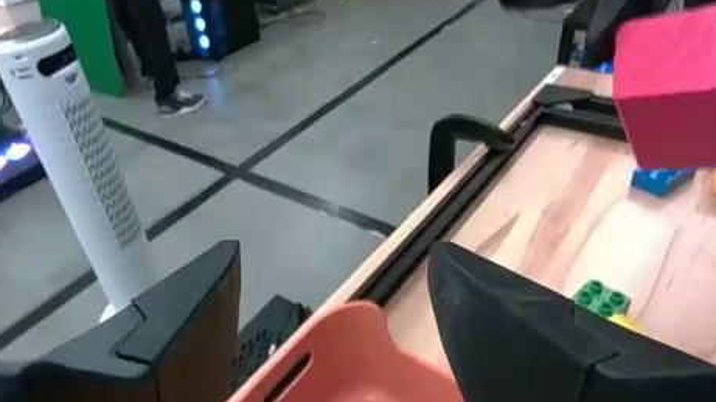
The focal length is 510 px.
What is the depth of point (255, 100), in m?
2.888
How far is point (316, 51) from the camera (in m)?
3.387
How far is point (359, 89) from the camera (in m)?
2.821
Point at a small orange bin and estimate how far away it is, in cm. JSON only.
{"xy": [342, 396], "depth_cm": 35.9}
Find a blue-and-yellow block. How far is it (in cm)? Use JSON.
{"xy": [659, 180], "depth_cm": 50.4}
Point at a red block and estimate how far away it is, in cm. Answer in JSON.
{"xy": [673, 47], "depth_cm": 16.0}
